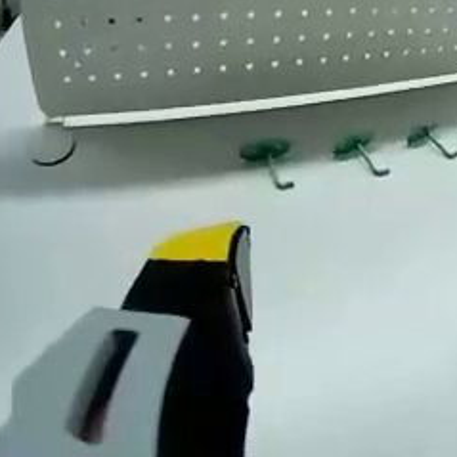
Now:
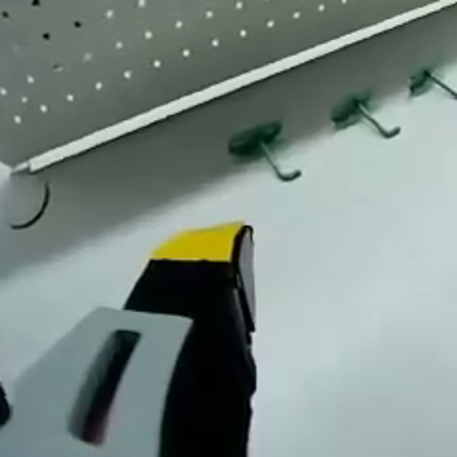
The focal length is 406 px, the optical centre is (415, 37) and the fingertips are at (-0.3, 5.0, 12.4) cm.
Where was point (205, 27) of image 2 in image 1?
[244, 51]
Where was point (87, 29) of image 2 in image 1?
[145, 25]
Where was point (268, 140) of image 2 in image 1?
[275, 154]
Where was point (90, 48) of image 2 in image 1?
[144, 42]
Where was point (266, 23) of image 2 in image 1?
[296, 60]
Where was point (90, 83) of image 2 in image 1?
[137, 70]
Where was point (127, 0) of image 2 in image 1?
[184, 12]
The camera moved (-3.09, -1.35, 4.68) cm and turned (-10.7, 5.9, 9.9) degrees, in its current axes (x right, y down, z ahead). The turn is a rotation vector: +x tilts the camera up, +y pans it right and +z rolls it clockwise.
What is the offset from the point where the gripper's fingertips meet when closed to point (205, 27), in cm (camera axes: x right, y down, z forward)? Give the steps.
In image 1: (244, 51)
Lens distortion: too large to triangulate
Depth by eye ≈ 28.4 cm
Right of the camera ≈ -16.2 cm
Down from the camera ≈ -0.8 cm
From the fingertips = (right, down, depth) - fingertips = (-16.2, -0.8, 28.4) - (-0.3, 5.0, 12.4) = (-15.9, -5.8, 16.0) cm
Between the fingers? no
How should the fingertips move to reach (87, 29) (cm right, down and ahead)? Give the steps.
In image 1: (145, 25)
Lens distortion: too large to triangulate
Depth by eye ≈ 21.1 cm
Right of the camera ≈ -22.6 cm
Down from the camera ≈ -0.6 cm
From the fingertips = (right, down, depth) - fingertips = (-22.6, -0.6, 21.1) - (-0.3, 5.0, 12.4) = (-22.3, -5.6, 8.7) cm
Between the fingers? no
